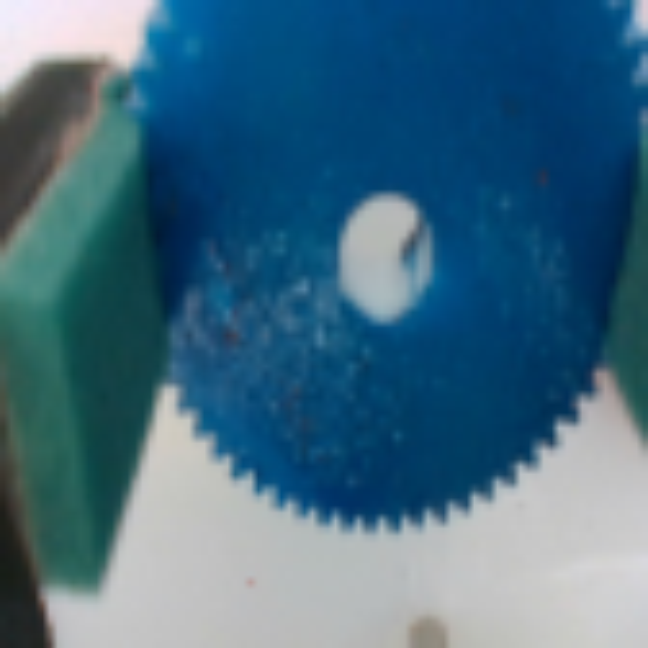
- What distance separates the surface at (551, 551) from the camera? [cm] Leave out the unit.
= 38.7
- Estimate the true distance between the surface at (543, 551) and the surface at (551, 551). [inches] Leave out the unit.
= 0.3
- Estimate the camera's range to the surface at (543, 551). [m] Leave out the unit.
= 0.385
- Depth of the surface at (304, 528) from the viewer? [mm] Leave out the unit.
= 357
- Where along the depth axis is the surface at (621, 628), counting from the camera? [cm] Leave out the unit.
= 41.6
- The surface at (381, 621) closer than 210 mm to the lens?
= No.
